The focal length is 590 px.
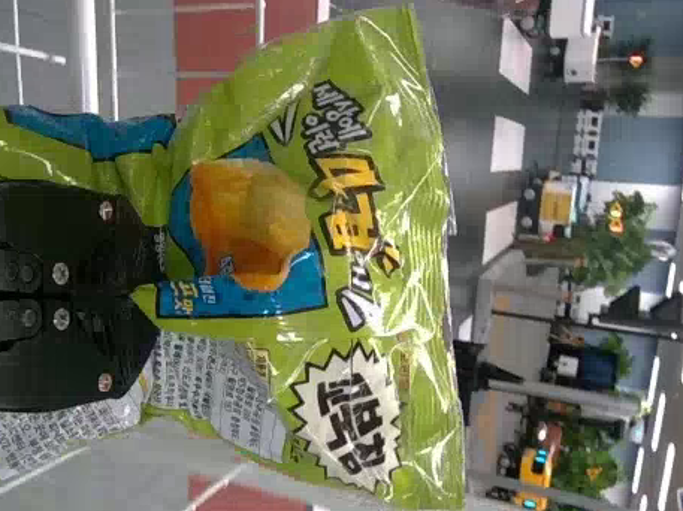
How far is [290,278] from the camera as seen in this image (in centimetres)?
14.2

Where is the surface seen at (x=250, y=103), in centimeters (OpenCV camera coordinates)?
(-2.4, -3.9, 15.6)

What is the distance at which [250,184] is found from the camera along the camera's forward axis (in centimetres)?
15.0

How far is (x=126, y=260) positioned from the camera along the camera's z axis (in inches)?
5.88

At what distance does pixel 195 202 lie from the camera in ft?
0.51

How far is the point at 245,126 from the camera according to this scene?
0.15 metres

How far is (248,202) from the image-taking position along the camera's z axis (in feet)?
0.49

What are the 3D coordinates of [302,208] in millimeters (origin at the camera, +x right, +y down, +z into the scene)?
(-9, -11, 147)

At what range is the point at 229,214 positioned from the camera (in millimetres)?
150

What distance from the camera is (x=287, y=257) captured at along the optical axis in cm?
14.3

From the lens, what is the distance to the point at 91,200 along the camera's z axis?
0.457ft
